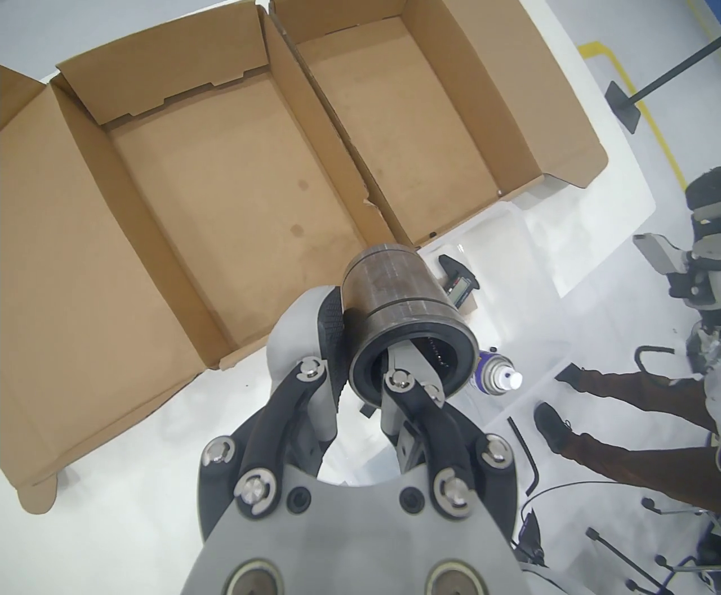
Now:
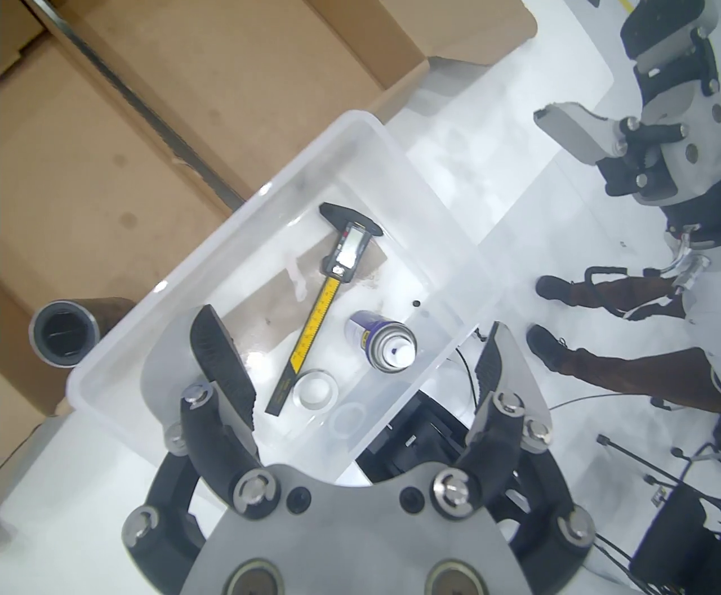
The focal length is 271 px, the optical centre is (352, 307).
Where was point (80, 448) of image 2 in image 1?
[195, 408]
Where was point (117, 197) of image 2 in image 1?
[295, 212]
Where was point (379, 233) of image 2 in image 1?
[477, 287]
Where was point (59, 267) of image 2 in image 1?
[234, 251]
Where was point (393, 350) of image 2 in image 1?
[506, 375]
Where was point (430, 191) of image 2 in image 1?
[543, 266]
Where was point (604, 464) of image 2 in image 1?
[589, 560]
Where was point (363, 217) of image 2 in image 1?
[469, 272]
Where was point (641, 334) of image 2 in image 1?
[641, 431]
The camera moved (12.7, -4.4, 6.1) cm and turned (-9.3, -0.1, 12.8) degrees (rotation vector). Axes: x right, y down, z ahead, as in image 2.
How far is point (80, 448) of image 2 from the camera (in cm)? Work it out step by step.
Same point in image 1: (195, 408)
Lens distortion: too large to triangulate
Estimated depth ≈ 25.3 cm
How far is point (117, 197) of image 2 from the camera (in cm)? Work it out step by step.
Same point in image 1: (295, 212)
Lens distortion: too large to triangulate
Estimated depth ≈ 24.5 cm
